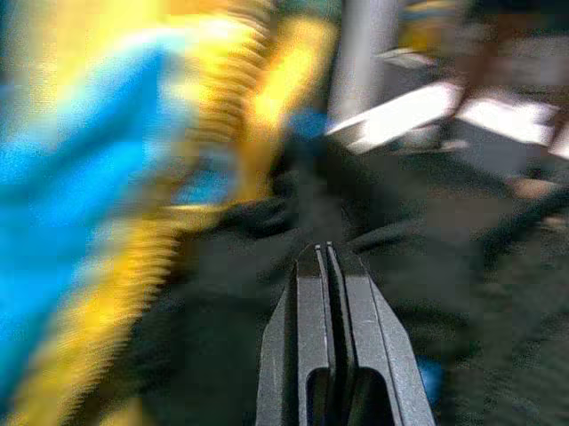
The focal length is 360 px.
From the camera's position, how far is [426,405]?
2.59 inches

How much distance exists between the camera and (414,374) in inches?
2.77

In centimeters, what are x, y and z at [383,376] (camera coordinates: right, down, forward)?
(1.8, 3.1, 6.6)

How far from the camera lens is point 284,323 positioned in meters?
0.08

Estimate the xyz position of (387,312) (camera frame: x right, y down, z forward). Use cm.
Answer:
(2.3, 2.3, 8.1)

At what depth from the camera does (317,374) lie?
66 millimetres

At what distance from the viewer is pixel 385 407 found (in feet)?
0.21

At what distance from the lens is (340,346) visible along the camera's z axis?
73 mm

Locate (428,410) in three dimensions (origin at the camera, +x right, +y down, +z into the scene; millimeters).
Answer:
(26, 36, 65)

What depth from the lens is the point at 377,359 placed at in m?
0.07

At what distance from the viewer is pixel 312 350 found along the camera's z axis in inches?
2.69

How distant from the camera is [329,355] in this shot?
68 mm
